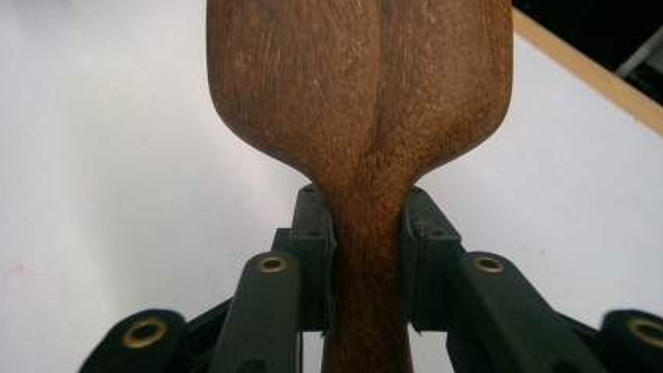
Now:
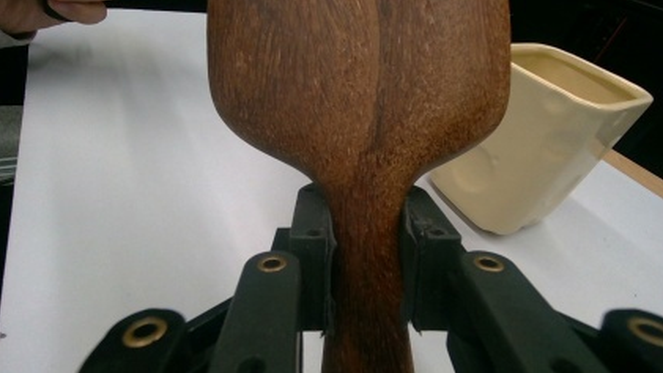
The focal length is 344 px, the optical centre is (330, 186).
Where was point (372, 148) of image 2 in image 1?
moved
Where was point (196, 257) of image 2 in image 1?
[107, 120]
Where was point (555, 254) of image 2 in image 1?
hidden
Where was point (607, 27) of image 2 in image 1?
out of view
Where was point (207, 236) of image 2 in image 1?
[115, 104]
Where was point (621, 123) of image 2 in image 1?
out of view
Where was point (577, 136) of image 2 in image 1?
out of view
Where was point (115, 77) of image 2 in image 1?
out of view
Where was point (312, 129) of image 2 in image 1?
moved
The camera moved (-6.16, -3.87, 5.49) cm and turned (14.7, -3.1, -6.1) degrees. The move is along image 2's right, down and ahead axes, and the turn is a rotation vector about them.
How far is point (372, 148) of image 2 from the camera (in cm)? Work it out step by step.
Match in image 1: it moved, so can't triangulate
Depth by eye ~ 8.0 cm
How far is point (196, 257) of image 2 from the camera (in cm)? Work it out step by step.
Match in image 1: (107, 120)
Lens distortion: small
Without the rotation = (107, 120) rotated by (-14.7, 3.1, 6.1) degrees = (141, 189)
Disparity in y = 189 - 257 = -68 px
Pixels from centre = 189 - 186 = 3 px
Depth = (focal length * move down - pixels from centre * move ahead) / disparity = (344 * (-3.87) - 3 * 5.49) / (-68) = (-1331.28 - 16.47) / (-68) = -1347.75 / (-68) = 19.8 cm
